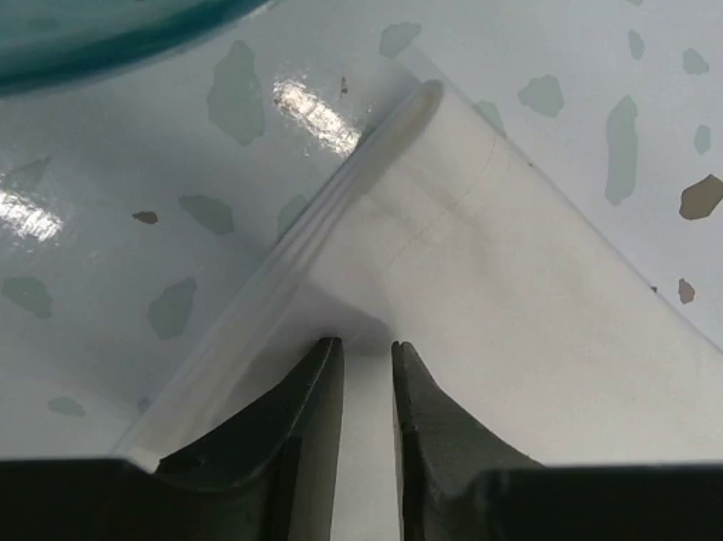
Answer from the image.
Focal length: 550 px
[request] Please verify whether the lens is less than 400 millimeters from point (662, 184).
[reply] Yes.
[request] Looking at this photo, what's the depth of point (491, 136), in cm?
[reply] Looks like 14.7 centimeters.
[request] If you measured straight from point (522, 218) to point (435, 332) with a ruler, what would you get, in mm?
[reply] It's about 41 millimeters.
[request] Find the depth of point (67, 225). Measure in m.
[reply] It's 0.128 meters away.
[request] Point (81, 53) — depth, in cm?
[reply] I'd say 11.8 centimeters.
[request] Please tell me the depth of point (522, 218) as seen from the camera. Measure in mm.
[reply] The depth is 157 millimeters.
